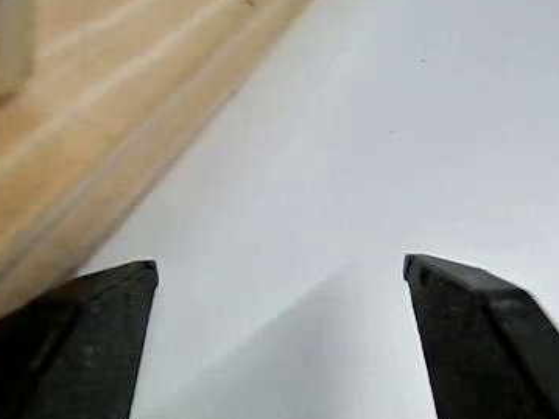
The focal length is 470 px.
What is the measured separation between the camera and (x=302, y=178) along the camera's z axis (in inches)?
5.23

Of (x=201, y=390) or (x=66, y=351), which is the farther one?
(x=201, y=390)

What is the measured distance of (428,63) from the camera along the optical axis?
178 millimetres

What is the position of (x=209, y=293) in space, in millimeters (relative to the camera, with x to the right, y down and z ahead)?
(-16, 19, 109)

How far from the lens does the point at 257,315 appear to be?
11.0 cm

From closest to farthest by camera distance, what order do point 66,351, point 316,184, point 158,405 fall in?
point 66,351
point 158,405
point 316,184

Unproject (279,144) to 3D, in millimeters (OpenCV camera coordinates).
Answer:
(0, -19, 137)

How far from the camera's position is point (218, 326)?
0.11 m

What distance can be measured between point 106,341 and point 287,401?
0.152 ft

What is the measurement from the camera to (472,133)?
6.51 inches

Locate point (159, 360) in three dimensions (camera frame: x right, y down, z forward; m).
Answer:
(-0.025, 0.032, 0.099)

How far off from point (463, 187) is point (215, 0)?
9.4 centimetres

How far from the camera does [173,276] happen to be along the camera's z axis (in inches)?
4.29

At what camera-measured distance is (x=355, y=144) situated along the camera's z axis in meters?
0.15

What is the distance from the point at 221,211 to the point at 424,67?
103 mm

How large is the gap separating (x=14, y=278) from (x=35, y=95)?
0.099 feet

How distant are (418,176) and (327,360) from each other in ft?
0.22

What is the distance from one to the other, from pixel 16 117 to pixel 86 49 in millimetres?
21

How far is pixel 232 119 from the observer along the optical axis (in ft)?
0.45

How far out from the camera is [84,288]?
0.07m

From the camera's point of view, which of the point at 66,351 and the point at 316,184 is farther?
the point at 316,184

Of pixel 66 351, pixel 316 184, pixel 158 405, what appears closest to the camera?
pixel 66 351
